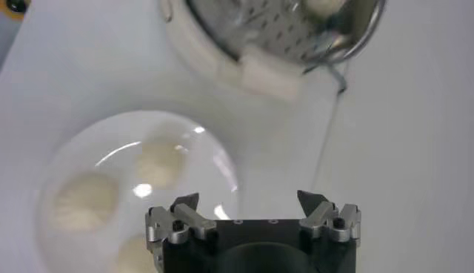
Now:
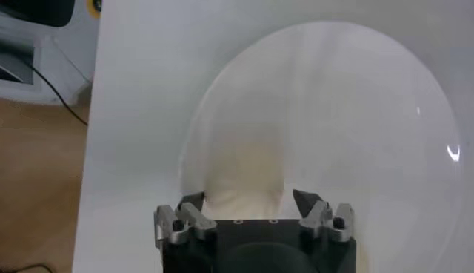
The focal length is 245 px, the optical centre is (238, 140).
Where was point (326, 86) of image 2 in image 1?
[151, 152]
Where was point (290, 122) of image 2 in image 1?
[121, 169]
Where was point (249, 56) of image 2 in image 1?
[98, 126]
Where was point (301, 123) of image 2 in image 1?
[128, 171]
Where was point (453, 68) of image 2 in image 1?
[239, 155]
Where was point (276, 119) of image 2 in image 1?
[111, 166]
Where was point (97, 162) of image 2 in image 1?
out of view
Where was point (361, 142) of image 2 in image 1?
[169, 189]
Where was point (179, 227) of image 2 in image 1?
on the gripper
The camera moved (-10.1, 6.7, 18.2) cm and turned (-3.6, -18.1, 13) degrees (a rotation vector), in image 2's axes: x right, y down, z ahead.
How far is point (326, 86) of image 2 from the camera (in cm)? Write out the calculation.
Same point in image 1: (151, 152)
Lens distortion: small
Corrected for the turn = (151, 152) rotated by (3.6, 18.1, -13) degrees = (234, 146)
Shift in x = 234 − 326 = -92 px
Pixels from centre = 234 − 238 = -4 px
Depth = (focal length × move right − pixels from centre × move ahead) / shift = (245 × (-10.1) − (-4) × 18.2) / (-92) = (-2474.5 − (-72.8)) / (-92) = -2401.7 / (-92) = 26.1 cm
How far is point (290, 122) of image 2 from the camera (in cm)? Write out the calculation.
Same point in image 1: (121, 169)
Lens distortion: small
Corrected for the turn = (121, 169) rotated by (3.6, 18.1, -13) degrees = (213, 167)
Shift in x = 213 − 290 = -77 px
Pixels from centre = 213 − 238 = -25 px
Depth = (focal length × move right − pixels from centre × move ahead) / shift = (245 × (-10.1) − (-25) × 18.2) / (-77) = (-2474.5 − (-455)) / (-77) = -2019.5 / (-77) = 26.2 cm
